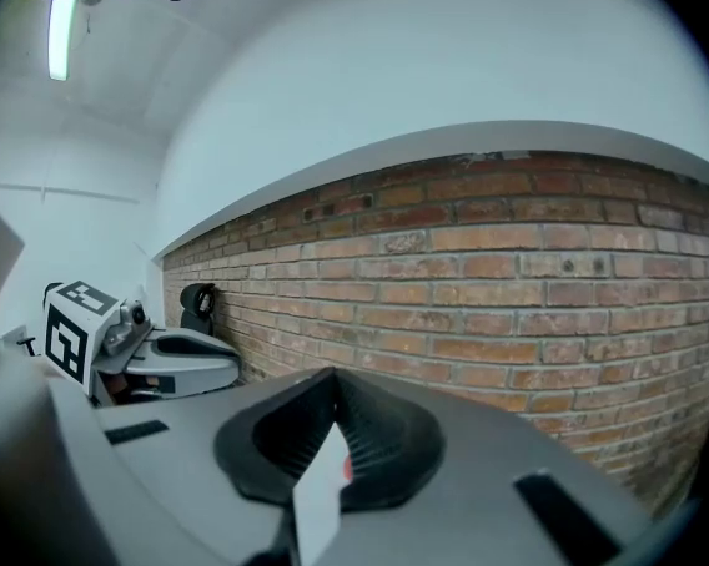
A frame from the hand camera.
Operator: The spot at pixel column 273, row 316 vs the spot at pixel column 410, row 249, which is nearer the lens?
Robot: The spot at pixel column 410, row 249
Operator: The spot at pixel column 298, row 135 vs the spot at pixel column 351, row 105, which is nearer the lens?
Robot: The spot at pixel column 351, row 105
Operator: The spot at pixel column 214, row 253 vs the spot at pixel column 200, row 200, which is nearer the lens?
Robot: The spot at pixel column 200, row 200
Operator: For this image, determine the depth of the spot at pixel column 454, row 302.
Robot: 37.1 cm
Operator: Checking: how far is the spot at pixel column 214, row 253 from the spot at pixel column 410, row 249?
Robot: 95.7 cm
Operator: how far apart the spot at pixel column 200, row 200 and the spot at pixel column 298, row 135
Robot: 60.6 cm
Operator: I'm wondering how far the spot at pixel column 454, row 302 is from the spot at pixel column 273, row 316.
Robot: 55.1 cm
